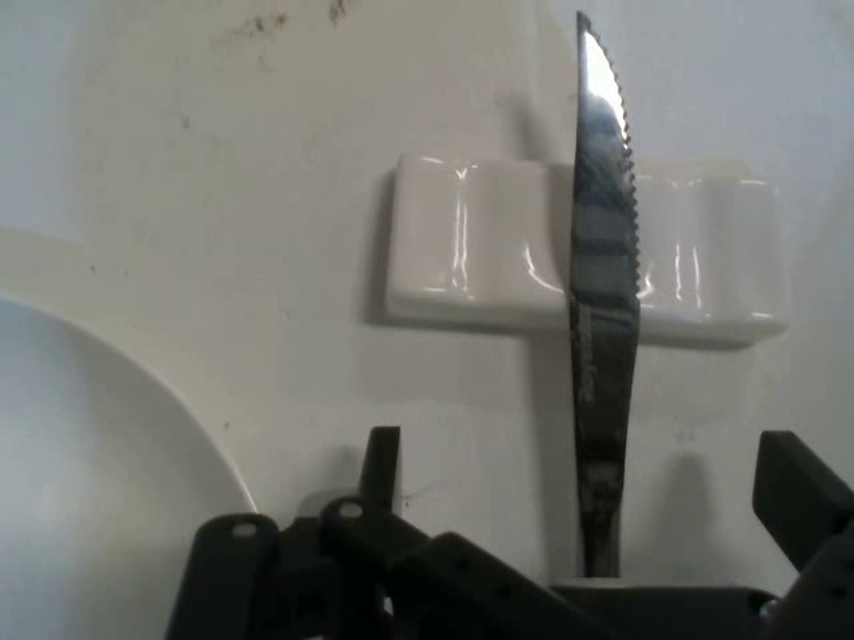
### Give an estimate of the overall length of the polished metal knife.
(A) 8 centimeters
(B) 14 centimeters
B

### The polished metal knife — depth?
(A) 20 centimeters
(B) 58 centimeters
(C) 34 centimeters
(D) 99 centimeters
A

